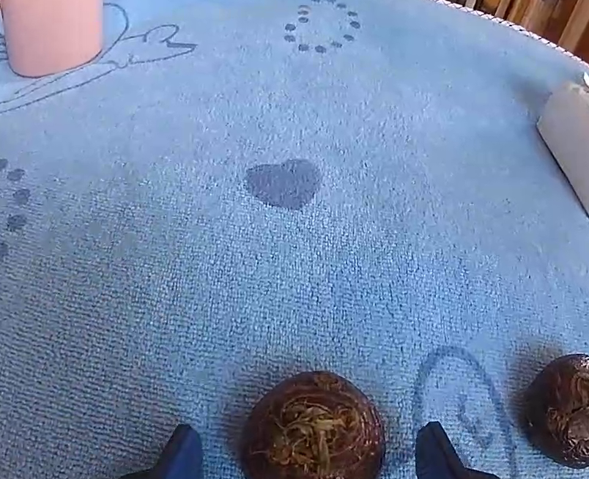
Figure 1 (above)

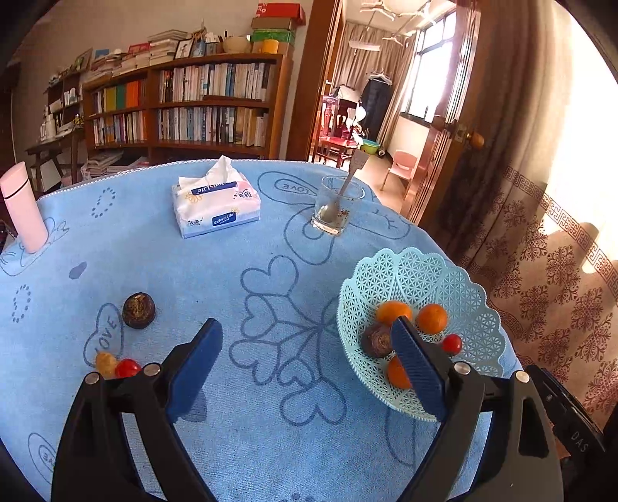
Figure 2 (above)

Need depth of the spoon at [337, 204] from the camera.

349 mm

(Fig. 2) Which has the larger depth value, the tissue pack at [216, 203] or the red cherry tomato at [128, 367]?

the tissue pack

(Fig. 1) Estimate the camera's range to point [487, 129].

251 mm

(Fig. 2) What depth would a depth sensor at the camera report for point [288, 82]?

1041 mm

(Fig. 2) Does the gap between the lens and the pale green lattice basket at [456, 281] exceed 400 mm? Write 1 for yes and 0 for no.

0

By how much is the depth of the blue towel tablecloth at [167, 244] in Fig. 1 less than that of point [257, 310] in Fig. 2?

101 mm

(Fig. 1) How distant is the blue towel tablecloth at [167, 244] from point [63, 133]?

83 mm

